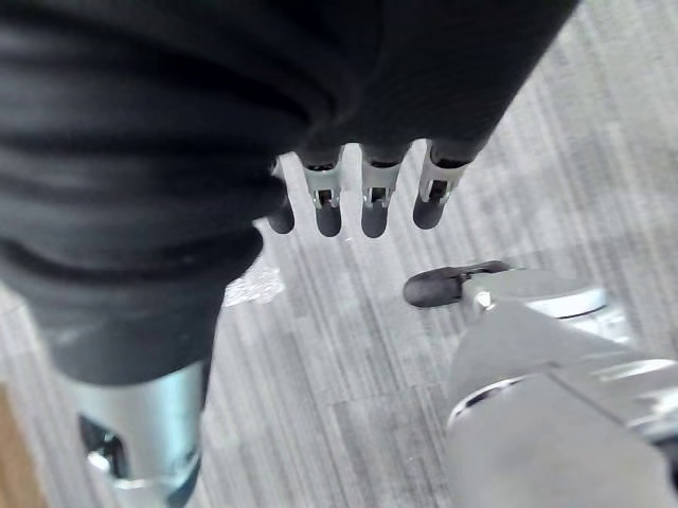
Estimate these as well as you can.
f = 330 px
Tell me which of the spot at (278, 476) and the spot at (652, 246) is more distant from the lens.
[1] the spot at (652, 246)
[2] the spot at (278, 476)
[2]

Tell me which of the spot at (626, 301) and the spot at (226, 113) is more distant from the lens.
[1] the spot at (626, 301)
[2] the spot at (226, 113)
[1]

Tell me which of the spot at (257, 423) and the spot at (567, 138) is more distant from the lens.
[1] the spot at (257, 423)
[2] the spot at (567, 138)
[1]

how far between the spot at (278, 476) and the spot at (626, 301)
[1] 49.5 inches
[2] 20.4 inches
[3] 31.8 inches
[3]

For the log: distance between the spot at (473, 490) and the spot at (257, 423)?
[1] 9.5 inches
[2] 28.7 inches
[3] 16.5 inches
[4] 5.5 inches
[2]

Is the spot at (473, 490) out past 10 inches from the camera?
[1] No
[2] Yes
[1]

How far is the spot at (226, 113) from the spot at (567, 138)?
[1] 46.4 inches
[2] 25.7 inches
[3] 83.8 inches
[2]

